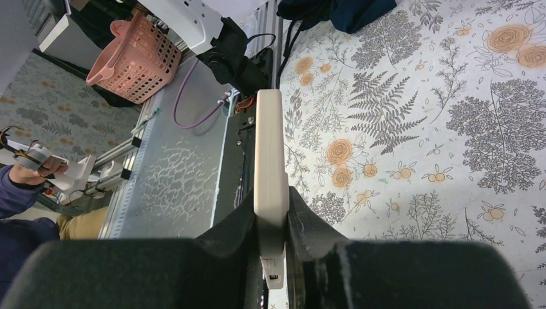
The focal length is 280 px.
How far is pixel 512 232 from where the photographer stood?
0.251 meters

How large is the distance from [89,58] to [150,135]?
5.645 feet

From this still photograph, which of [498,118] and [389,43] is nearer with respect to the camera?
[498,118]

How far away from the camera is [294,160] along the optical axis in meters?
0.445

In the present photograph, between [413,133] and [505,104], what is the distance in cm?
9.4

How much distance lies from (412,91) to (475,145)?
0.359 ft

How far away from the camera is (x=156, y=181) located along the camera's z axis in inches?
26.80

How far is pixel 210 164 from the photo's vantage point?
0.573 m

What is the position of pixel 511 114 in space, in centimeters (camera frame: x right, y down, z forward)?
(24.8, -4.5, 29.0)

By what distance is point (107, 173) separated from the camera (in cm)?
84.8

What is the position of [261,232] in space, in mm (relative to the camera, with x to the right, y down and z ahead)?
(-5, 29, 107)

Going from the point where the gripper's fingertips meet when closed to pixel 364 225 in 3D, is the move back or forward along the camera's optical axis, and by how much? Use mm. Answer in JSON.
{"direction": "forward", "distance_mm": 185}

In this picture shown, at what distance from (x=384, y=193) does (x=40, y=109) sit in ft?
7.311

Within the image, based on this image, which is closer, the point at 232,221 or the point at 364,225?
the point at 232,221

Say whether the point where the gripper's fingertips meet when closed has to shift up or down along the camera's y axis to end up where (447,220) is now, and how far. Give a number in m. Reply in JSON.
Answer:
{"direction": "down", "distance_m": 0.047}

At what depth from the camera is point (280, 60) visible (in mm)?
595

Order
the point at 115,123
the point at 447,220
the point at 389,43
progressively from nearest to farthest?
the point at 447,220 < the point at 389,43 < the point at 115,123

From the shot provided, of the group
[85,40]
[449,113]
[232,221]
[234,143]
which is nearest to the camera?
[232,221]

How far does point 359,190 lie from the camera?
0.358 m

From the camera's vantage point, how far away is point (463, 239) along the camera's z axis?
27.0 centimetres

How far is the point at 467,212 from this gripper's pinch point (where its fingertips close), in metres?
0.236

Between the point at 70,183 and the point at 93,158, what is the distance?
0.106 meters

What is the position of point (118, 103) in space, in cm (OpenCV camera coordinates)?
(-124.4, -42.6, 219.3)

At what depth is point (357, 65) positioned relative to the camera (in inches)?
17.64

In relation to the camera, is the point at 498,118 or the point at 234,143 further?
the point at 234,143

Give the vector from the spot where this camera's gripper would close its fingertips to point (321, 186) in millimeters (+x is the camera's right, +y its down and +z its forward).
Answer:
(66, 22, 245)

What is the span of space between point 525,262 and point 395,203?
0.397 ft
